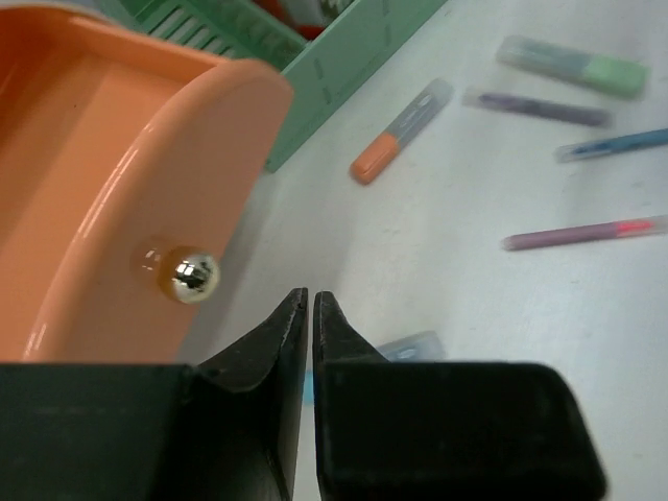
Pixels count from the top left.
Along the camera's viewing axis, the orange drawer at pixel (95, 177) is 0.201 m out.
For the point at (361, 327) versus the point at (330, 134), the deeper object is the point at (330, 134).
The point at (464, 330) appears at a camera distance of 0.323 m.
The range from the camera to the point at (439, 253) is 0.343 m.
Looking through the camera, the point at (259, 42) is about 0.382 m away.
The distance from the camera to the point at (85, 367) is 0.034 m.
